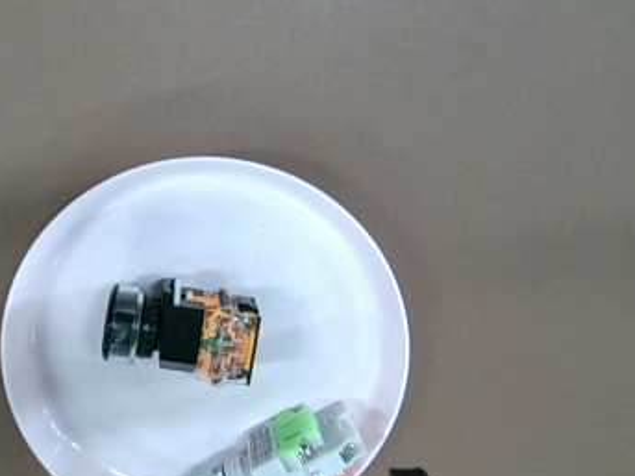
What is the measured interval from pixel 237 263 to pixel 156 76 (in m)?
0.09

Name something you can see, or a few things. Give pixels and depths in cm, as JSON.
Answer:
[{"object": "switch", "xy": [280, 467], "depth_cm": 32.1}, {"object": "plate", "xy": [73, 276], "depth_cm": 31.7}]

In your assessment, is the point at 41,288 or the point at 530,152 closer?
the point at 41,288

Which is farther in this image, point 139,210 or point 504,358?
point 504,358

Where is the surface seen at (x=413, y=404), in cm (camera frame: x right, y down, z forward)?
(4.6, 8.1, 36.1)

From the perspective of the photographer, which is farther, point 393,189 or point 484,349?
point 484,349

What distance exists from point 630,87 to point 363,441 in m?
0.20

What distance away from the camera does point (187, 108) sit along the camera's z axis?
0.31 metres

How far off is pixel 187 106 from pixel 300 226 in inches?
2.92

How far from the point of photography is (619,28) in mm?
331

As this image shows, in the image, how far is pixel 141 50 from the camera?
0.30 meters

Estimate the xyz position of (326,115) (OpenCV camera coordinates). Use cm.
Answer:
(0.3, -5.5, 32.3)

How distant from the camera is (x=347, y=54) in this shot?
31.7cm

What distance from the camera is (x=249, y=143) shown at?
32.1 centimetres

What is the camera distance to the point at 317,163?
327 millimetres

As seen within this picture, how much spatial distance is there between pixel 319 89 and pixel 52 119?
11.9 centimetres

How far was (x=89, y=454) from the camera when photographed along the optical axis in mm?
337

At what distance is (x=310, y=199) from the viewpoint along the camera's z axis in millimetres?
319
